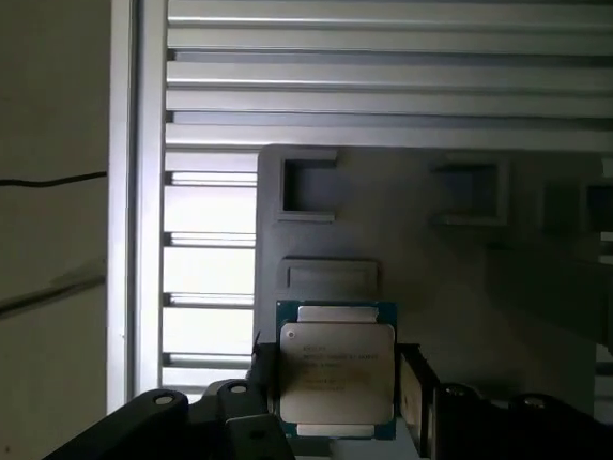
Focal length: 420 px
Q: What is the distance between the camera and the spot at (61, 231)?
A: 1.096 meters
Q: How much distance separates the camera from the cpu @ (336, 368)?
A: 0.154 meters
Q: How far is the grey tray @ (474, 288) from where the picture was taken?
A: 0.267 meters
